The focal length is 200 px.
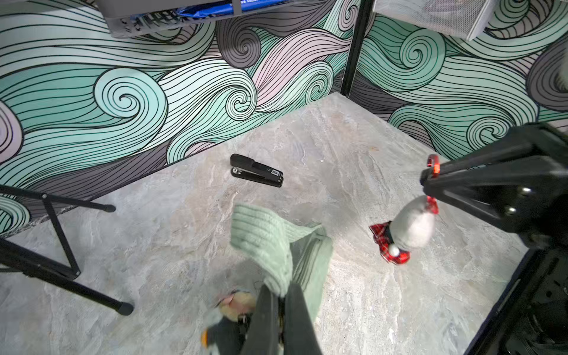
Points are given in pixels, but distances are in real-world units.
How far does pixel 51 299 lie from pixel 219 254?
1.064ft

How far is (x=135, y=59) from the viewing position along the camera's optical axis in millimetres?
436

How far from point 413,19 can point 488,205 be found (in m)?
0.557

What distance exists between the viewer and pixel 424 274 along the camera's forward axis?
410mm

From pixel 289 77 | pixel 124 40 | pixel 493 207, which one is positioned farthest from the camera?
pixel 289 77

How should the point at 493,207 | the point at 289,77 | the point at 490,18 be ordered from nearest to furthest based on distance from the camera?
the point at 493,207 < the point at 490,18 < the point at 289,77

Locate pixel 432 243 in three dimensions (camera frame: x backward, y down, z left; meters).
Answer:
(-0.449, 0.133, -0.344)

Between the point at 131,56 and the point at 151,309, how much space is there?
0.489 metres

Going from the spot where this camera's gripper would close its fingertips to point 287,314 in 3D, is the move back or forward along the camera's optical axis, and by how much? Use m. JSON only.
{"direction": "back", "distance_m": 0.021}

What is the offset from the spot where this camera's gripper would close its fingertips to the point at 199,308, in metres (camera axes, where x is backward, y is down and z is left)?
(-0.282, 0.176, 0.153)

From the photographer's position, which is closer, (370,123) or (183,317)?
(183,317)

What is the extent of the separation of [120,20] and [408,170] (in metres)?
0.700

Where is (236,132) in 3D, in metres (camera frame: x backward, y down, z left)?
(-0.698, -0.158, 0.153)

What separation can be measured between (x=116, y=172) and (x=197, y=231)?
301 mm

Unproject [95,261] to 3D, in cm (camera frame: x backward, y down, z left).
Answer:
(-43.0, 16.4, 40.2)

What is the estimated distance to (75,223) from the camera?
484 millimetres

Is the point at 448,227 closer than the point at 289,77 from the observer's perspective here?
Yes

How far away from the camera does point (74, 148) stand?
46.4 cm

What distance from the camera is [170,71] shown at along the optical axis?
0.485 meters

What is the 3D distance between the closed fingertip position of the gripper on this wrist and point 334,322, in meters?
0.342

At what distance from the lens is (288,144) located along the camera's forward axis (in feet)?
2.135

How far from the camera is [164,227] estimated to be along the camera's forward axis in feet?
1.566

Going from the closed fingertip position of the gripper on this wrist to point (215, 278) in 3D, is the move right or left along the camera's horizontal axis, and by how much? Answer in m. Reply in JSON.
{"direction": "left", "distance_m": 0.134}

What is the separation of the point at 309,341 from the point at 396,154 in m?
0.670

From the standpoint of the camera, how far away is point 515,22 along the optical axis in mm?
440

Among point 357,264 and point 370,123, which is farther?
point 370,123

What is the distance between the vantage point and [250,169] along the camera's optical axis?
21.08 inches
